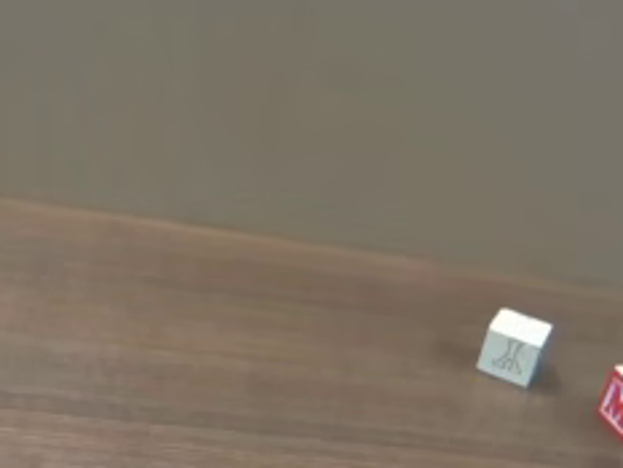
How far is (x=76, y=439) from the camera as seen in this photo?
0.375m

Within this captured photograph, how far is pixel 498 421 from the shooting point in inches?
17.84

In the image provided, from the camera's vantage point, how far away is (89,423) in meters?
0.390

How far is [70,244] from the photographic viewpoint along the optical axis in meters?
0.556

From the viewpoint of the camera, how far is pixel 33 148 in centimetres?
60.4

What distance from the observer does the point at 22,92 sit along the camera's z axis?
0.588 metres

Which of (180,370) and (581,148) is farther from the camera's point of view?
(581,148)

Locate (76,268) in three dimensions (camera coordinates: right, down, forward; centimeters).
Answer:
(-14.6, 2.2, 52.9)

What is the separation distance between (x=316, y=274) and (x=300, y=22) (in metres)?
0.162

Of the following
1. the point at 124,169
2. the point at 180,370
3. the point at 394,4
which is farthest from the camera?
the point at 124,169

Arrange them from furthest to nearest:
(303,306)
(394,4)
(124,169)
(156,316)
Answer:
(124,169) > (394,4) > (303,306) > (156,316)

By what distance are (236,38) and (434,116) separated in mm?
142

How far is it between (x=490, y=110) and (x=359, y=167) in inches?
3.69

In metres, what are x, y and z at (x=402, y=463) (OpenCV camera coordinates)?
(0.042, 0.109, 0.405)

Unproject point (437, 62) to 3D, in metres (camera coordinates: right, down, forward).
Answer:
(0.080, -0.110, 0.591)

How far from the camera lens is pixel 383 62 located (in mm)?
589

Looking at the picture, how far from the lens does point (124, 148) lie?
0.606m

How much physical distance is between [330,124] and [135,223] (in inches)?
5.93

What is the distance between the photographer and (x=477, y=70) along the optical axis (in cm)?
59.3

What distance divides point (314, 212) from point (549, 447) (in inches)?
10.01

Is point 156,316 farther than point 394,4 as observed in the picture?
No

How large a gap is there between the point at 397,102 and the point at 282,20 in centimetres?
9.4

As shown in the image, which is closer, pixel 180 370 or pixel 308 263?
pixel 180 370
